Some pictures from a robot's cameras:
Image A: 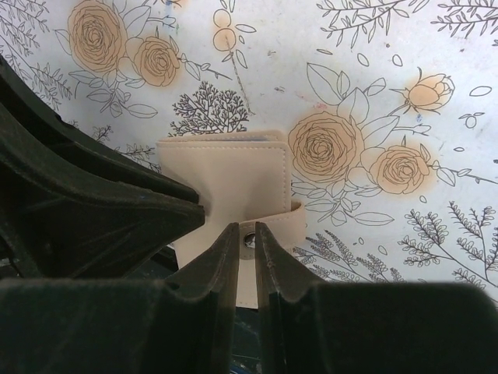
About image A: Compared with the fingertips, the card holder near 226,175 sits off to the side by 1.1 cm to the left.
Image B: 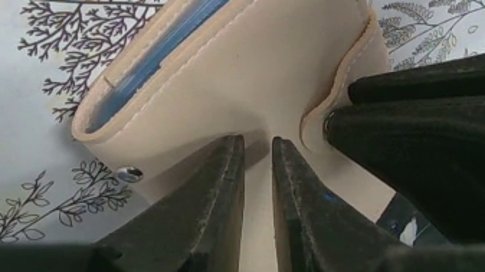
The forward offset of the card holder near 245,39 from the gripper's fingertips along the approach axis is 1.4 cm.
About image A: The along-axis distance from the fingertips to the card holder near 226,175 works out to 3.3 cm.
